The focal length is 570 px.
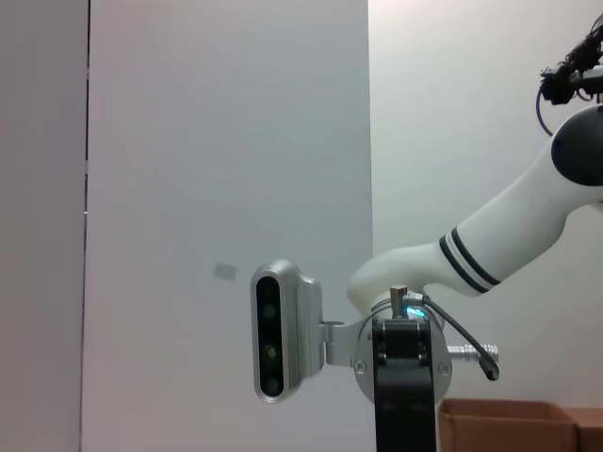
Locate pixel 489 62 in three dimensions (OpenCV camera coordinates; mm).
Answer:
(787, -676, 2347)

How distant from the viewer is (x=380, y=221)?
7.995 ft

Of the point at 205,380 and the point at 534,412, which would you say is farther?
the point at 534,412

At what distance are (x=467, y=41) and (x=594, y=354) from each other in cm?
144.2

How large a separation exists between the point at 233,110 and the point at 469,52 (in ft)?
5.99

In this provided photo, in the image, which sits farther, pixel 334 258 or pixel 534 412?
pixel 534 412

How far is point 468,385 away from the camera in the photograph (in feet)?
8.53

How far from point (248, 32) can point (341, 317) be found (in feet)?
1.39

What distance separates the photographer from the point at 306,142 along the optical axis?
31.40 inches

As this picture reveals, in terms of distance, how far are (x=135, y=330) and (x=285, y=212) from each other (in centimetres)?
26.4

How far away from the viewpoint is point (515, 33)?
7.698 feet

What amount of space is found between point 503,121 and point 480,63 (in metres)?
0.26

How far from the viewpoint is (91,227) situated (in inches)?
32.16

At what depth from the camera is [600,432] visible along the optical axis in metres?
2.19

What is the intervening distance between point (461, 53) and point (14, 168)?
2070mm

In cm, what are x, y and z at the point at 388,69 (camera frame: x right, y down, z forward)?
(38.9, -66.7, 240.0)

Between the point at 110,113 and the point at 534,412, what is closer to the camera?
the point at 110,113

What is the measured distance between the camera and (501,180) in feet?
7.65

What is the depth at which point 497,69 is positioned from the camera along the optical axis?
2.34 m

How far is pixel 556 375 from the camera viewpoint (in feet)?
8.30

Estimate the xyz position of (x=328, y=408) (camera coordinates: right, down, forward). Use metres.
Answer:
(0.044, 0.237, 0.760)
